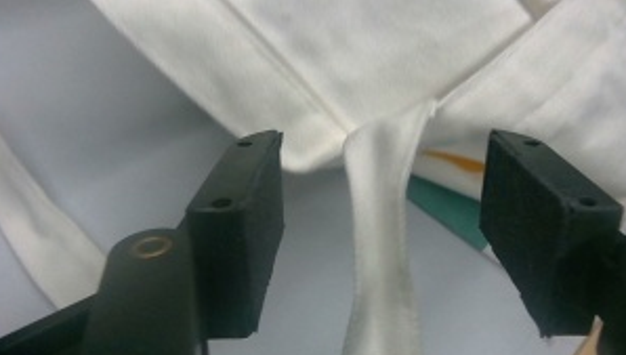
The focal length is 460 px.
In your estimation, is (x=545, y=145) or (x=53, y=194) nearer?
(x=545, y=145)

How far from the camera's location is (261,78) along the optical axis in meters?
0.15

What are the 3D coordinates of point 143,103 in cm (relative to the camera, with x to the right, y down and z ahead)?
(-8.2, -3.6, 23.1)

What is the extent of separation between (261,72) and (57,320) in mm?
96

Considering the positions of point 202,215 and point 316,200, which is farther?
point 316,200

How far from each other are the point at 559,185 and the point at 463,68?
0.10 m

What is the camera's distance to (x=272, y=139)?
0.11 meters

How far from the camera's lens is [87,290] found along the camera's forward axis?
0.18 metres

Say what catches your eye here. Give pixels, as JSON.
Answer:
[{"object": "white strap", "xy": [383, 286]}]

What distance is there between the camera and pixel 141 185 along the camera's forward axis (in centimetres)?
20.8

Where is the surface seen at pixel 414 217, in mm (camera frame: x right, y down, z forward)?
(52, 20, 226)

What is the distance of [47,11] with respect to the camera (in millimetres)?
248

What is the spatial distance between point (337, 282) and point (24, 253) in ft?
0.40

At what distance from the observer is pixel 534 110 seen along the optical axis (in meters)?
0.15

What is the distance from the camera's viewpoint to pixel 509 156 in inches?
3.73

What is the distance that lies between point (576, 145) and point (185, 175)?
164mm

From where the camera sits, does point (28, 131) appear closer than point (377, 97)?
No

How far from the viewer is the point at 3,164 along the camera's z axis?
19.9 cm
